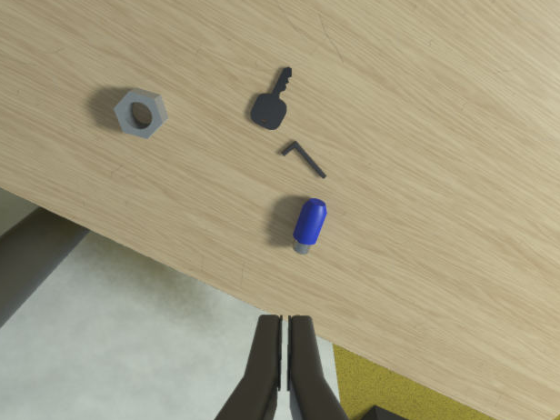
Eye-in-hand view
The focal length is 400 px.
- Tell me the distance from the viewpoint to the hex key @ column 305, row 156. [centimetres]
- 32.7 centimeters
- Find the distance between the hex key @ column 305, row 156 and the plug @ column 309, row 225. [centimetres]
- 5.7 centimeters
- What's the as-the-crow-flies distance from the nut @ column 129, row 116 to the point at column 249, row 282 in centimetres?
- 18.2 centimeters
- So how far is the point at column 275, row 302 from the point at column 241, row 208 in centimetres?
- 10.5 centimeters
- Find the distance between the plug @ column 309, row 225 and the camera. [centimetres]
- 33.5 centimeters
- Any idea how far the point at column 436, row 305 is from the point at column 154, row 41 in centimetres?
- 34.3 centimeters
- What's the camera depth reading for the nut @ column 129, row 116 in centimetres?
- 31.0 centimeters
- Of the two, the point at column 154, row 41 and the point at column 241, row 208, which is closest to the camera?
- the point at column 154, row 41
